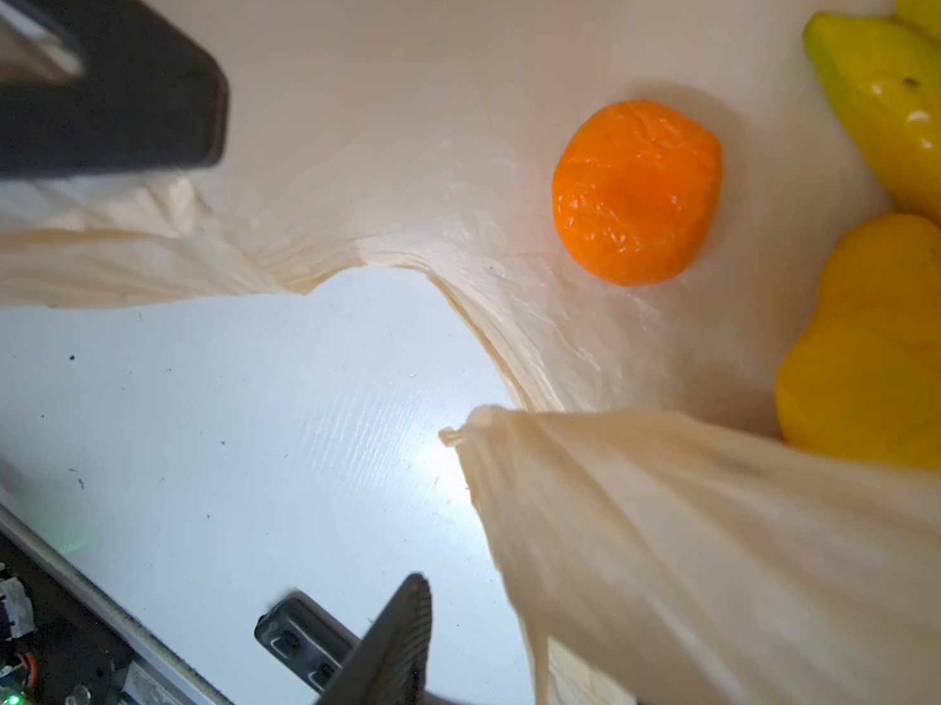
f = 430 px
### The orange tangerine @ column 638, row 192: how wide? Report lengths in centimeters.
5.6 cm

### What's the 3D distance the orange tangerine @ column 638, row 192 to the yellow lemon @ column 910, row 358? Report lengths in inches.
3.4 in

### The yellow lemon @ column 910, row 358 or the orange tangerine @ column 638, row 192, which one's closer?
the yellow lemon

